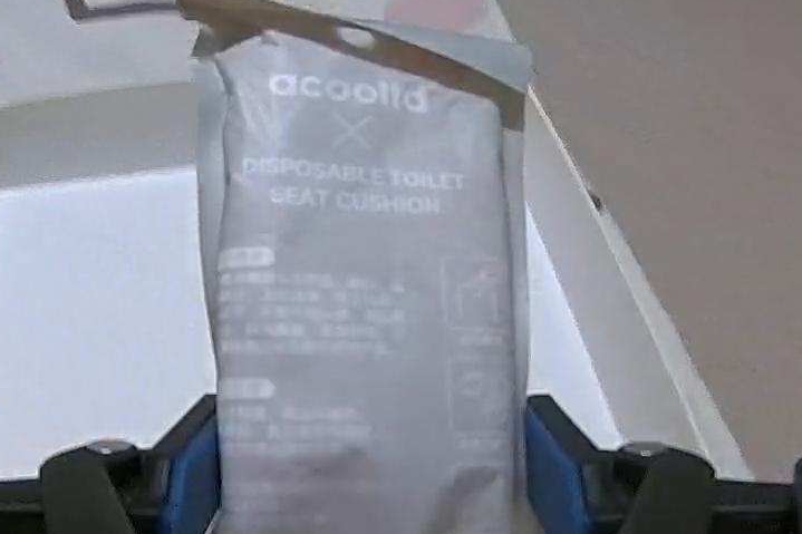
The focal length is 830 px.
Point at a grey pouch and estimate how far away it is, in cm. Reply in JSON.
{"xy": [363, 215], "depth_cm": 12.9}
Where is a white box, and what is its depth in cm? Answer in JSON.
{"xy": [52, 311], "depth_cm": 33.0}
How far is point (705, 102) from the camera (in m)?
0.468
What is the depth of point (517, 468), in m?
0.124
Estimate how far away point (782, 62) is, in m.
0.501
